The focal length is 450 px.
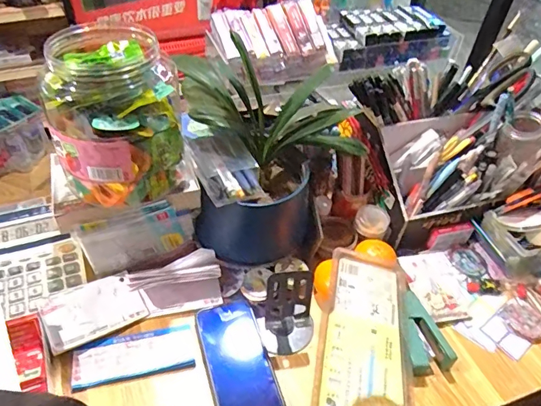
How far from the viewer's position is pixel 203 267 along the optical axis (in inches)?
24.21

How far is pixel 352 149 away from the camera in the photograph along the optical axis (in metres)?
0.634

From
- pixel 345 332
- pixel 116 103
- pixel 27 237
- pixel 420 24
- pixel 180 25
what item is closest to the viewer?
pixel 116 103

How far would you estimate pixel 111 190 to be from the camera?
51.1 cm

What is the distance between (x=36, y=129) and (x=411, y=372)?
1.822 metres

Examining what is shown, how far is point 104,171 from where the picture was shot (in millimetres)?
492

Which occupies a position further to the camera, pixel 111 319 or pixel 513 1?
pixel 513 1

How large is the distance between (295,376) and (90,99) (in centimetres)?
40.5

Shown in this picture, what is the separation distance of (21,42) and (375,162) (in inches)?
65.64

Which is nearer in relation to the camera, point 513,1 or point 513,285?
point 513,285

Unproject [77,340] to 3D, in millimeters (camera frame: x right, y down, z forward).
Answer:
(-242, 172, 554)

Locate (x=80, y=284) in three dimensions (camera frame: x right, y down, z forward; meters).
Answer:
(-0.263, 0.113, 0.612)

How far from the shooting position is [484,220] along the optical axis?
70.7cm

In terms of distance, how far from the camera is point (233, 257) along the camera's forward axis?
654 mm

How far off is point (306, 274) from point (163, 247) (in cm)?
22.0

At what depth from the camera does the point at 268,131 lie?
63.9 cm

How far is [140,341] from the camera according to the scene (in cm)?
57.9

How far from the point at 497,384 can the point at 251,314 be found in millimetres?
321

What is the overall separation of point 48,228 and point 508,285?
681mm

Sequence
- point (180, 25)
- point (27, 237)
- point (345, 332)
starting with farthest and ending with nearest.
point (180, 25), point (27, 237), point (345, 332)

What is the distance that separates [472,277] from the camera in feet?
2.228

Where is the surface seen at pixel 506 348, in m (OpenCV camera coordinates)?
(0.314, 0.194, 0.616)

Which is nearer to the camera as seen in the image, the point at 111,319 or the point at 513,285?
the point at 111,319
